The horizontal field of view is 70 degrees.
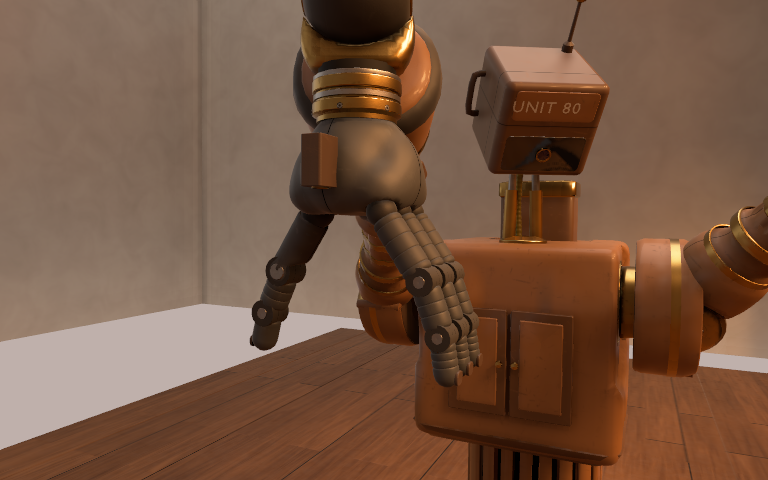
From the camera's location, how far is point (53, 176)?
17.440ft

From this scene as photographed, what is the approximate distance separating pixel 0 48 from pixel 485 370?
5.666 meters

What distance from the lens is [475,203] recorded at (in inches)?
220.29

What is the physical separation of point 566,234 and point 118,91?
6105 millimetres

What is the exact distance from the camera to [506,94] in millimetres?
785

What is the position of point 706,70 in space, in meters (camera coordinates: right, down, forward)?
(2.766, -1.454, 4.704)

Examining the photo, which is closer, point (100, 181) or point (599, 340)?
point (599, 340)

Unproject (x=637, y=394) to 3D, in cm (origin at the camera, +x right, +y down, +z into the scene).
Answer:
(166.6, 101.5, 360.4)

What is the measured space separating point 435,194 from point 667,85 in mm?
2343

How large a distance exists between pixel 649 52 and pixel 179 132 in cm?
523.7

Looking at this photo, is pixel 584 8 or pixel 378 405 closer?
pixel 378 405

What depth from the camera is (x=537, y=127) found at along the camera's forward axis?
816 millimetres

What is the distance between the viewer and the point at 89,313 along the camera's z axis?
570.3cm

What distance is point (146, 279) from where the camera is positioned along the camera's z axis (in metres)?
6.353

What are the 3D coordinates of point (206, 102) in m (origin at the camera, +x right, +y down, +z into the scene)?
(-2.280, -1.766, 7.044)

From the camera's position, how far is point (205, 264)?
713.6 centimetres

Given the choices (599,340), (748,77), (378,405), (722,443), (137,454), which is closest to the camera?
(599,340)

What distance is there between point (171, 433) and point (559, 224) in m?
2.573

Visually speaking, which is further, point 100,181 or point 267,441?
point 100,181

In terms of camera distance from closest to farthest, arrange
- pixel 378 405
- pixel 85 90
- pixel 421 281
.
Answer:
pixel 421 281 < pixel 378 405 < pixel 85 90

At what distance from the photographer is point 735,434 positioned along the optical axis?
9.652 ft

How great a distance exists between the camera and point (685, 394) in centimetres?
361.4

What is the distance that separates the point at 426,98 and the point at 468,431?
62.8 cm
